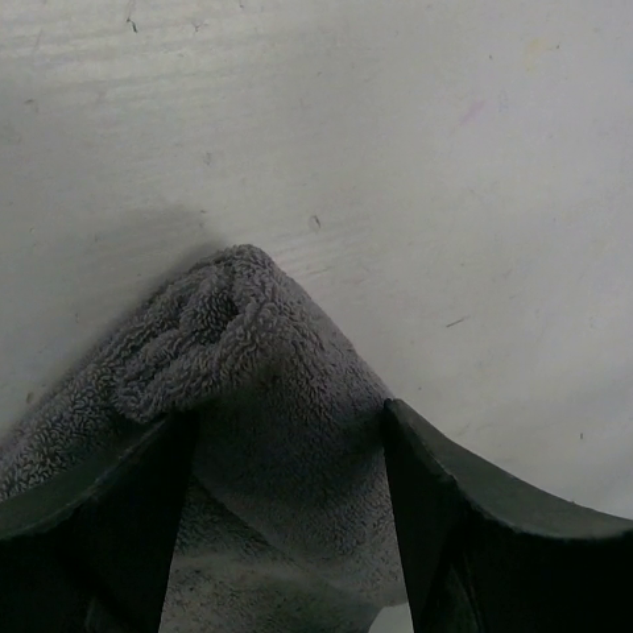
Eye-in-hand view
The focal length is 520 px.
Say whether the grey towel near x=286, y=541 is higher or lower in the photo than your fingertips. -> lower
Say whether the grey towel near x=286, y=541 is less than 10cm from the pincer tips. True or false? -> true
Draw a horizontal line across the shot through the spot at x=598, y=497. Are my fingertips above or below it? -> above
